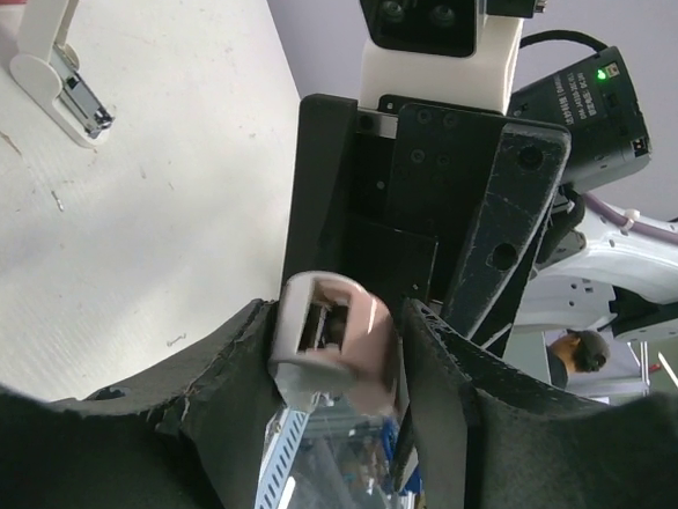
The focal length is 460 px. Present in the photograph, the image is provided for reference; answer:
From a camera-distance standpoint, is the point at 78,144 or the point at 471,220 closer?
the point at 471,220

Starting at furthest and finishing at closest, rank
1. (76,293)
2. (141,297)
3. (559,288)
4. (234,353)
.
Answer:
1. (559,288)
2. (141,297)
3. (76,293)
4. (234,353)

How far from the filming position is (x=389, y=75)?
178 mm

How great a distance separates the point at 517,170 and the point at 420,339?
7.1 cm

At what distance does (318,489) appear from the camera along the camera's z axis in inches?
19.99

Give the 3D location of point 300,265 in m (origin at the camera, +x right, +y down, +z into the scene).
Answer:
(-0.014, 0.004, 0.169)

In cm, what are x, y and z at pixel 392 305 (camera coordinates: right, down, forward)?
(2.4, 2.3, 20.0)

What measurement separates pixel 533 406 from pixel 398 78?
14.5 centimetres

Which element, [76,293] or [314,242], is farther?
[76,293]

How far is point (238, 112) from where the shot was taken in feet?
1.612

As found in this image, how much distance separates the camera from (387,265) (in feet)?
0.639

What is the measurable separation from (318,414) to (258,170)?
297 millimetres

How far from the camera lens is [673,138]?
25.03 inches

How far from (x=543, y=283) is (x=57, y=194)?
421 mm

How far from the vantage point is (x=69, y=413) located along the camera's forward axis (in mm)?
43

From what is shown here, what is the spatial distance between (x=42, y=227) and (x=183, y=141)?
163 mm

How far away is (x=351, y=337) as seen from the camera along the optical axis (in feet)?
0.400

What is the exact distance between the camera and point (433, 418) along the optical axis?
9.9 cm

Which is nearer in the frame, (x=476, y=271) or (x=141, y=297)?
(x=476, y=271)

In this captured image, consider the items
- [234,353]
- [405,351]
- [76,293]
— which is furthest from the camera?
[76,293]

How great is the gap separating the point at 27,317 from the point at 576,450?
0.264 metres

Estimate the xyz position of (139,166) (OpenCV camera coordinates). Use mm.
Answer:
(-147, -65, 331)

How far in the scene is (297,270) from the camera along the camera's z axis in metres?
0.169
